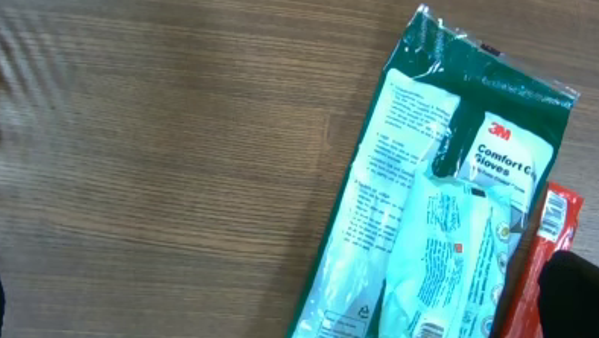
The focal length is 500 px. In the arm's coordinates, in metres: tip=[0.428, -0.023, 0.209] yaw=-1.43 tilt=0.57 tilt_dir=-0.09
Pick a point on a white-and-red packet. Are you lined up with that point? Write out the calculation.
White-and-red packet: pixel (557, 212)
Going straight down, the gripper lands at: (230, 195)
Error right in the image ≈ 0.224 m
Error up in the image ≈ -0.011 m
Image right, in the arm's axes = (cos(yaw), sin(yaw)) = (cos(-1.43), sin(-1.43)) = (0.140, -0.990)
Image up, in the arm's axes = (-sin(yaw), cos(yaw)) = (0.990, 0.140)
Move = error right * image right + error up * image up = 0.224 * (0.140, -0.990) + (-0.011) * (0.990, 0.140) = (0.020, -0.223) m
New position = tip + move = (0.428, -0.023) + (0.020, -0.223) = (0.448, -0.246) m
Distance to move = sqrt(0.020^2 + (-0.223)^2) = 0.224 m
Lined up (within 0.02 m)? 0.224 >= 0.02, so no
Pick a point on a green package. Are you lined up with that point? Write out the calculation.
Green package: pixel (465, 111)
Going straight down, the gripper lands at: (230, 195)
Error right in the image ≈ 0.152 m
Error up in the image ≈ 0.055 m
Image right, in the arm's axes = (cos(yaw), sin(yaw)) = (cos(-1.43), sin(-1.43)) = (0.140, -0.990)
Image up, in the arm's axes = (-sin(yaw), cos(yaw)) = (0.990, 0.140)
Move = error right * image right + error up * image up = 0.152 * (0.140, -0.990) + 0.055 * (0.990, 0.140) = (0.076, -0.143) m
New position = tip + move = (0.428, -0.023) + (0.076, -0.143) = (0.504, -0.166) m
Distance to move = sqrt(0.076^2 + (-0.143)^2) = 0.162 m
Lined up (within 0.02 m)? 0.162 >= 0.02, so no
